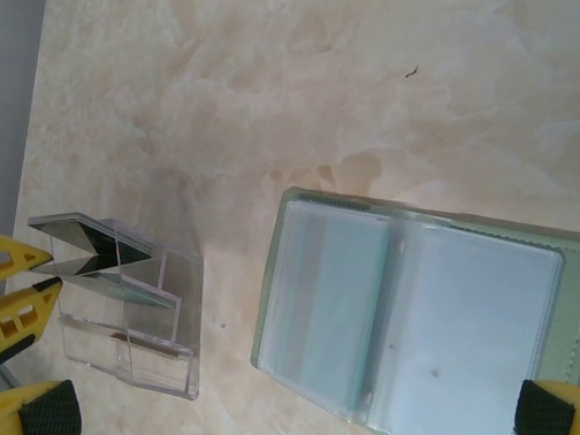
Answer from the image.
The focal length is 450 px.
How far is it from pixel (280,160) over to pixel (315,120)? (Unit: centimetres) Tell me briefly.
Somewhere around 3.2 centimeters.

Is pixel (27,84) farther from the camera than pixel (280,160)? Answer yes or no.
yes

How far away does pixel (315,120) sit from the point where this was shot? (Unit: centimetres) Tell me briefly.
25.3 centimeters or so.

does pixel (169,28) sit closer to the lens than pixel (208,348) does
Answer yes or no.
no

Pixel (426,177) is how far from the camera? (Unit: centimetres) Tell me briefly.
Roughly 20.4 centimeters from the viewpoint.

Report the depth value at pixel (294,329). (Unit: centimetres) Tell me briefly.
About 23.5 centimeters from the camera.

How far does pixel (169,28) sit from pixel (208,348)? (Unit: centimetres) Tell me briefly.
Roughly 25.2 centimeters.

